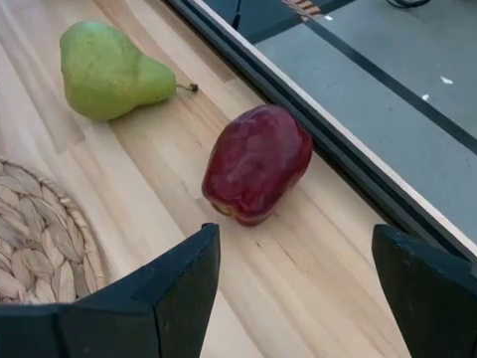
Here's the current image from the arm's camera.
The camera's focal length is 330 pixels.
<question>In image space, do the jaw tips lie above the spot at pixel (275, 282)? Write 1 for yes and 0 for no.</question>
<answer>1</answer>
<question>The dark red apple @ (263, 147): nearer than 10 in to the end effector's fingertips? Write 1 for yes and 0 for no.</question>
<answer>1</answer>
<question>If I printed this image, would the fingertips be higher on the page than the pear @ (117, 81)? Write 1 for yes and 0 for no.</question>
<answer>0</answer>
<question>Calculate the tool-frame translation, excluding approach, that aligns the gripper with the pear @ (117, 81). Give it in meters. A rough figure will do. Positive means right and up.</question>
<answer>(-0.14, 0.04)</answer>
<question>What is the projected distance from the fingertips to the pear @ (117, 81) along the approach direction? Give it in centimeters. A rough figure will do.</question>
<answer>18</answer>
